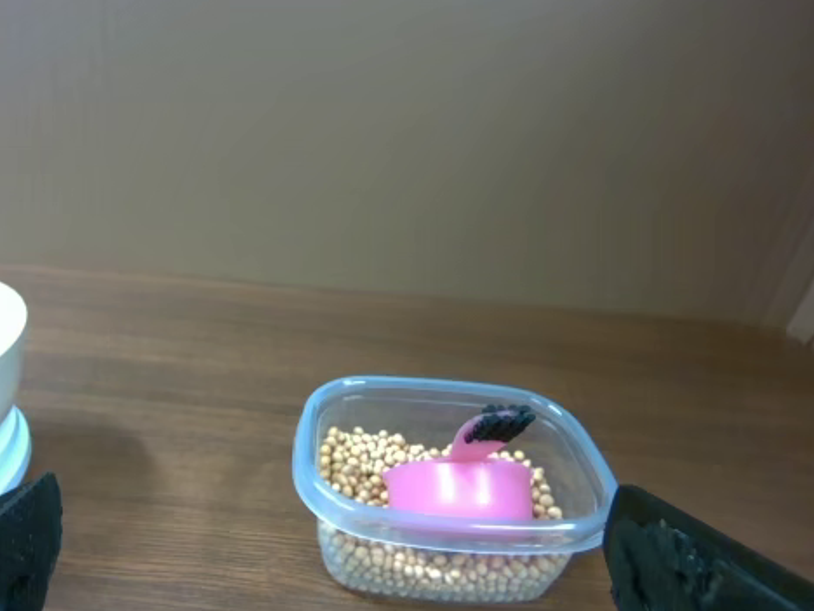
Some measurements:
(1) How much more forward travel do the fingers need to be level with the pink plastic scoop?
A. 4.5 centimetres B. 9.1 centimetres C. 12.9 centimetres D. 6.4 centimetres
Solution: C
(2) Estimate how far the pink plastic scoop sits to the left or right of the gripper tips.
A. right by 5.8 centimetres B. left by 5.8 centimetres
Solution: A
